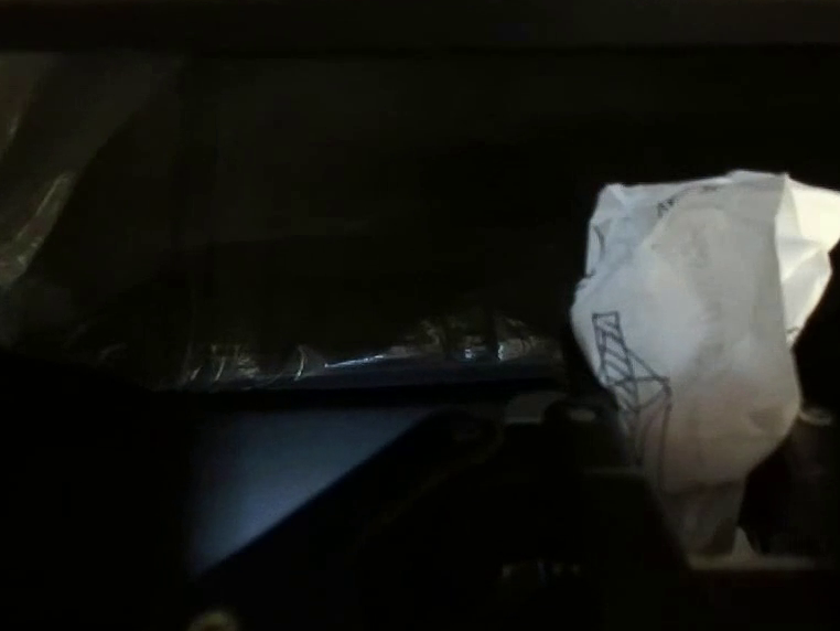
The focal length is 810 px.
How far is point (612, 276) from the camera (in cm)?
14.1
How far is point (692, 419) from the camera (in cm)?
13.0
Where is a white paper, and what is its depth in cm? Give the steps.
Location: (700, 290)
Endpoints: (578, 287), (789, 352)
Apparent size = √((789 - 578)² + (352 - 287)²) = 221 px
True size ≈ 3.7 cm
Distance = focal length × true size / apparent size = 810 × 3.7 / 221 = 13.6 cm
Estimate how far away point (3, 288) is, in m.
0.283
